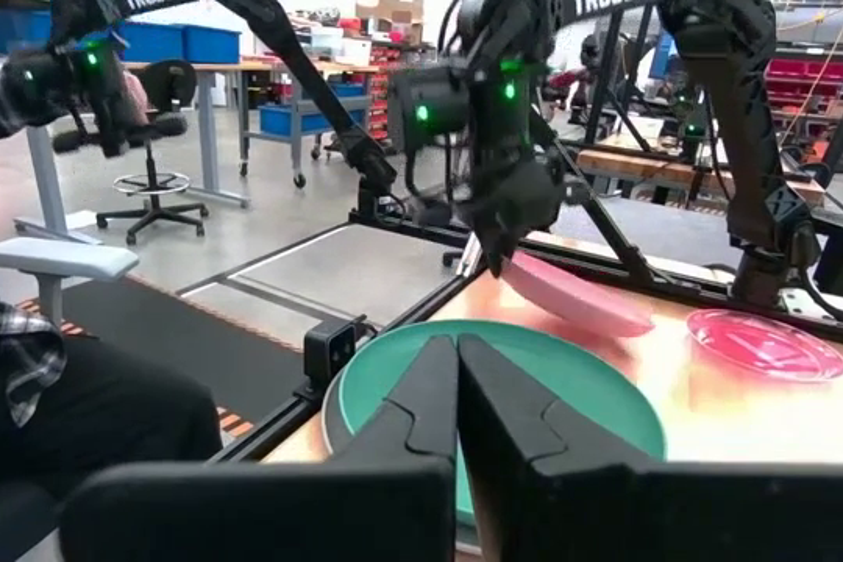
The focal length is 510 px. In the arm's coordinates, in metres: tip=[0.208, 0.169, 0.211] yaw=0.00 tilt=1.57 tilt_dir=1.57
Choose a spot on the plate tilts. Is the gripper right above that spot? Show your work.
Plate tilts: at (525, 278)
Spot straight below the gripper: below the picture
Gap right in the picture ≈ 0.133 m
Gap up in the picture ≈ 0.409 m
Picture right, in the arm's axes = (cos(yaw), sin(yaw)) = (cos(0.00), sin(0.00)) = (1.000, 0.000)
Picture up, in the arm's axes = (-sin(yaw), cos(yaw)) = (0.000, 1.000)
Move = gap right · picture right + gap up · picture up = 0.133 · (1.000, 0.000) + 0.409 · (0.000, 1.000) = (0.133, 0.409) m
New position = tip + move = (0.208, 0.169) + (0.133, 0.409) = (0.341, 0.578) m
Length of the move = √(0.133² + 0.409²) = 0.430 m
Lined up (within 0.02 m)? 0.430 ≥ 0.02, so no
